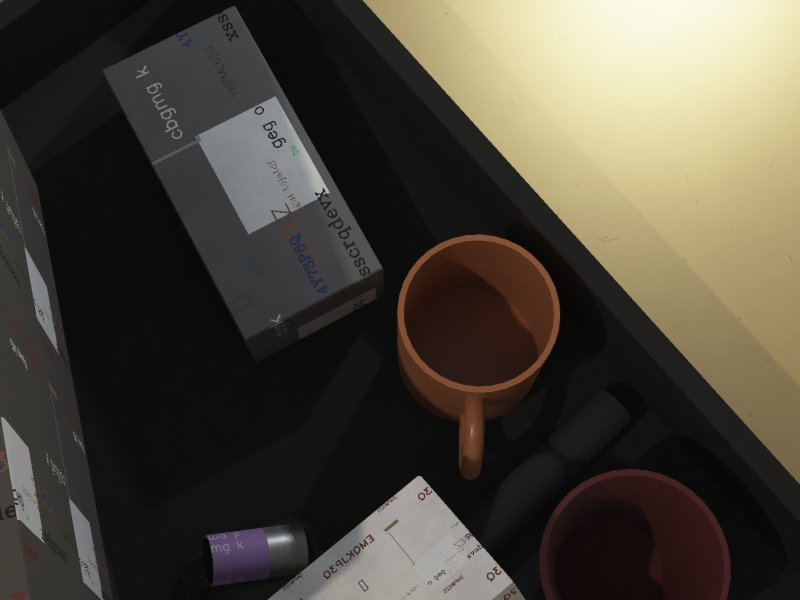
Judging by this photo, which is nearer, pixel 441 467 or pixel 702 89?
pixel 441 467

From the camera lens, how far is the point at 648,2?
2.575 ft

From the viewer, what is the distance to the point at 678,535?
66.5 centimetres

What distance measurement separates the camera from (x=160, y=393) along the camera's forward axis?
0.723 m

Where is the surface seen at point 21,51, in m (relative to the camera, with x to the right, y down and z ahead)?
(-0.212, -0.139, 0.729)

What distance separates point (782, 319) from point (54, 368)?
399 millimetres

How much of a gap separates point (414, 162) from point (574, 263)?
0.135 meters

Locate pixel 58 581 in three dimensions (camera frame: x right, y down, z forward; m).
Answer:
(-0.129, 0.106, 0.491)

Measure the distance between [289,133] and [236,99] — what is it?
3.5 cm

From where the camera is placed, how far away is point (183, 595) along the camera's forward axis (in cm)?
69.6

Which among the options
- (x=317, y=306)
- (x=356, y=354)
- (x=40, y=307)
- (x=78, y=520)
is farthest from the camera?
(x=356, y=354)

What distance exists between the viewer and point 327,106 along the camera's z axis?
765 mm

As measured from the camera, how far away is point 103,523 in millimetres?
705

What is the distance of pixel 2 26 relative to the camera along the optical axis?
0.698m

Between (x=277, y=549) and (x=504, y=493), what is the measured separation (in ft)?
0.401

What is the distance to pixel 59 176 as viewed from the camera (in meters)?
0.754

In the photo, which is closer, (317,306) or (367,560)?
(367,560)
